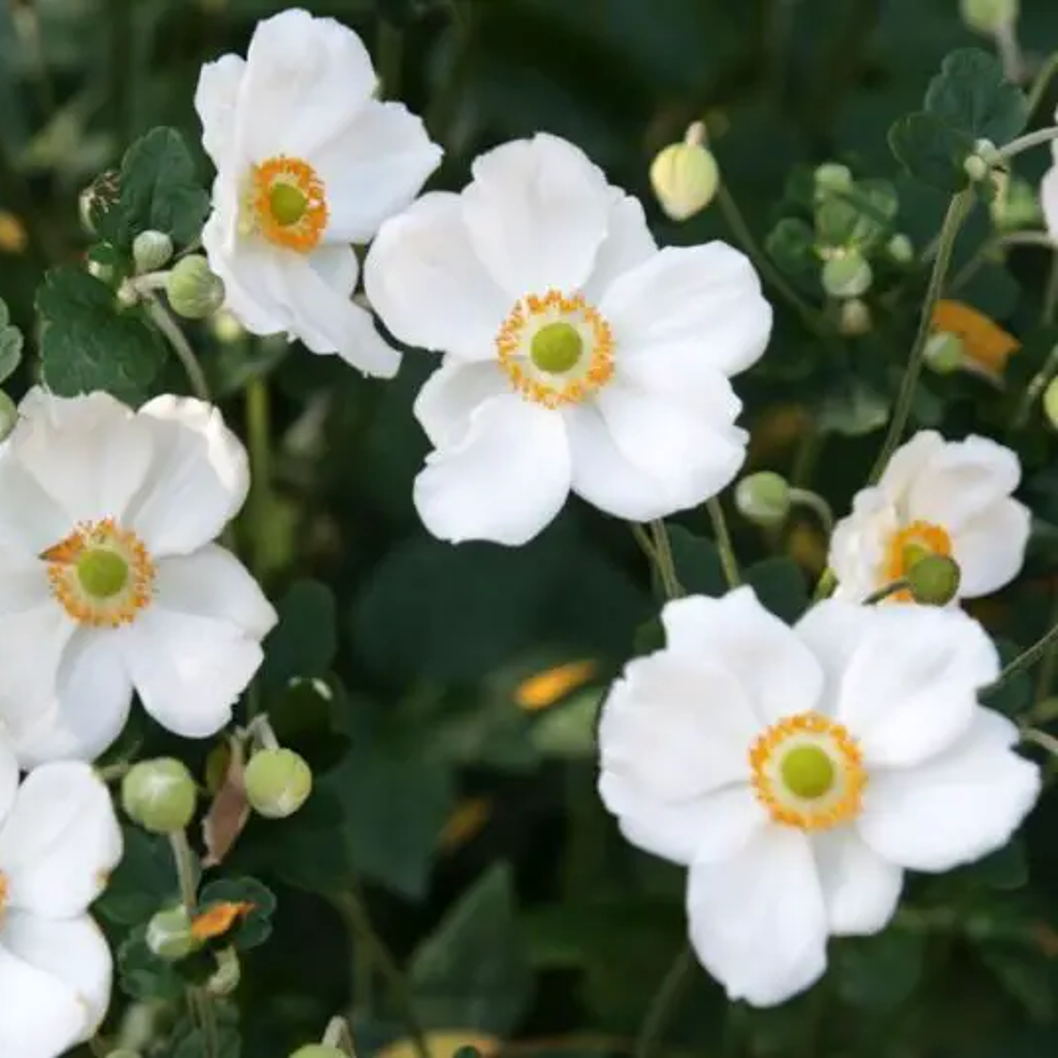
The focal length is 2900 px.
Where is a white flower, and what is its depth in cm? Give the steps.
Pixel: (808, 773)
Edge pixels: (627, 836), (990, 710)
Span in pixels = √((990 - 627)² + (836 - 710)²) = 384 px
True span ≈ 5.9 cm
Distance = focal length × true span / span in pixels = 2900 × 5.9 / 384 = 44.6 cm
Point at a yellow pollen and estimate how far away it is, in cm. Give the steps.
Pixel: (556, 349)
Edge pixels: (505, 320), (609, 379)
Span in pixels = √((609 - 505)² + (379 - 320)²) = 120 px
True span ≈ 2.0 cm
Distance = focal length × true span / span in pixels = 2900 × 2.0 / 120 = 48.3 cm
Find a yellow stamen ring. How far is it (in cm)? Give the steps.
Pixel: (808, 773)
Edge pixels: (767, 729), (852, 818)
Span in pixels = √((852 - 767)² + (818 - 729)²) = 123 px
True span ≈ 1.9 cm
Distance = focal length × true span / span in pixels = 2900 × 1.9 / 123 = 44.8 cm
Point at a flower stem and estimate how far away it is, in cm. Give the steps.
Pixel: (923, 328)
Edge pixels: (875, 481), (966, 190)
Span in pixels = √((966 - 875)² + (481 - 190)²) = 305 px
True span ≈ 5.1 cm
Distance = focal length × true span / span in pixels = 2900 × 5.1 / 305 = 48.5 cm
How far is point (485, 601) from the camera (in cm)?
65.8
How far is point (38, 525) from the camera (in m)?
0.465
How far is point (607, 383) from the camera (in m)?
0.485
